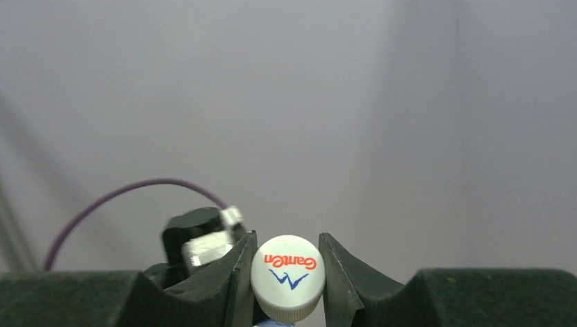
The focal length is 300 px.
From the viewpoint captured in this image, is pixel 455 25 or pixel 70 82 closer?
pixel 70 82

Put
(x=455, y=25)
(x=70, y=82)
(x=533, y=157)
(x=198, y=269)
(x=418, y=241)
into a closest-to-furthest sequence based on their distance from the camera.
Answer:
(x=198, y=269)
(x=70, y=82)
(x=533, y=157)
(x=455, y=25)
(x=418, y=241)

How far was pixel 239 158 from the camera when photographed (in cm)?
67.7

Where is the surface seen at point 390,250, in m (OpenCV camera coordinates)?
(0.279, 0.239, 0.815)

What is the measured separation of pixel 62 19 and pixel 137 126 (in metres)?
0.225

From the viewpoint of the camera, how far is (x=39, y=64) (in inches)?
22.00

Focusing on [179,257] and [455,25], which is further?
[455,25]

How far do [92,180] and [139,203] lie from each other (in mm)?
99

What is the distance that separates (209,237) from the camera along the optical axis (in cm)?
27.0

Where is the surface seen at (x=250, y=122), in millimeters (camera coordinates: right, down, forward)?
(-84, -90, 670)

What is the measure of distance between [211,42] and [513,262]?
89.1 centimetres

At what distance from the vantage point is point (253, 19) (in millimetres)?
636

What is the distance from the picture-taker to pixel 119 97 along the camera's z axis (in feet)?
1.967

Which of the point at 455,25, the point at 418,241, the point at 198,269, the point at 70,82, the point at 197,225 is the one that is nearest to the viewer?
the point at 198,269

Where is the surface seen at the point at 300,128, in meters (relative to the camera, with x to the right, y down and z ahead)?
(0.027, -0.080, 0.699)

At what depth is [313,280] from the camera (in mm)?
121

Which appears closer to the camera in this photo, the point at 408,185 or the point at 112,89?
the point at 112,89

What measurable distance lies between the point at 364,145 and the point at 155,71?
0.494 meters

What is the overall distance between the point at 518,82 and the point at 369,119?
0.318 meters

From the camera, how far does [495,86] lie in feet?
2.250

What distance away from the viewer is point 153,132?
62.5cm

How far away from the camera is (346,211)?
2.500ft

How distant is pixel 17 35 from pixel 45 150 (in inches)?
8.20
